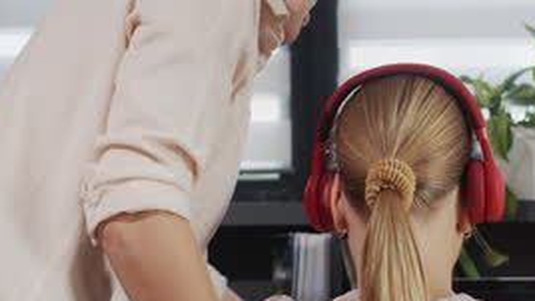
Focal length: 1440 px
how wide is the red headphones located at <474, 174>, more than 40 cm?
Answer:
No
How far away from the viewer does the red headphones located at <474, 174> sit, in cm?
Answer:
About 147 cm from the camera.
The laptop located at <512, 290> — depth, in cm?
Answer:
Close to 216 cm.
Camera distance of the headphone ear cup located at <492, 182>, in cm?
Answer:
Estimated at 145 cm.
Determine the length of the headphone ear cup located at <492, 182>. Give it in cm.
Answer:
I'd say 9 cm.
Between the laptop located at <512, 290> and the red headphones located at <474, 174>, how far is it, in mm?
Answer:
Looks like 716 mm.
